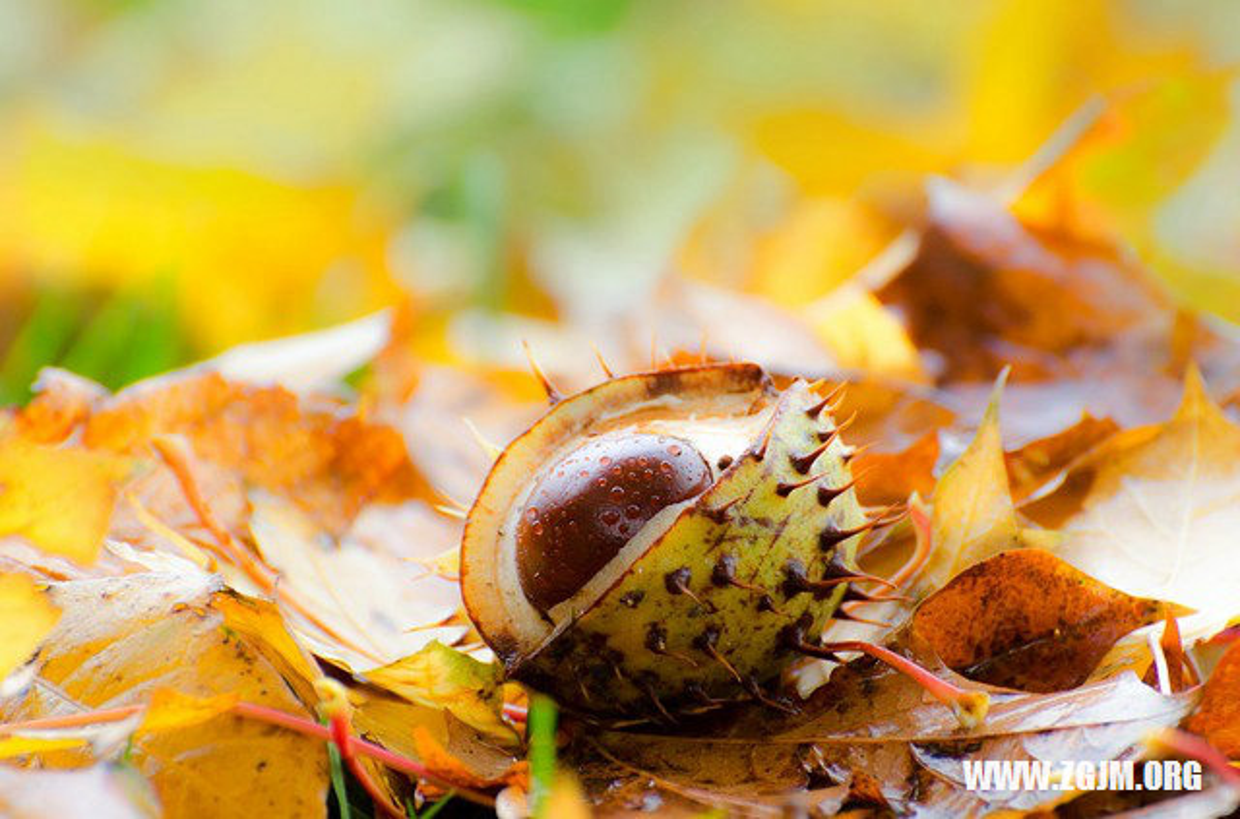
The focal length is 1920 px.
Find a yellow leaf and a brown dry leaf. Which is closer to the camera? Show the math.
Yellow leaf: at (971, 506), depth ≈ 25.2 cm
Brown dry leaf: at (264, 440), depth ≈ 30.2 cm
Comparison: 25.2 < 30.2
Closer: yellow leaf
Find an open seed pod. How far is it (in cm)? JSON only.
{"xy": [663, 539], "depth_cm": 23.2}
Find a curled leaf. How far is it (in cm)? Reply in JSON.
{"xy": [1029, 622], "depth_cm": 24.1}
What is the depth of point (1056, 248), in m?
0.36
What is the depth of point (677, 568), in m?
0.23
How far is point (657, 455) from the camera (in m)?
0.24
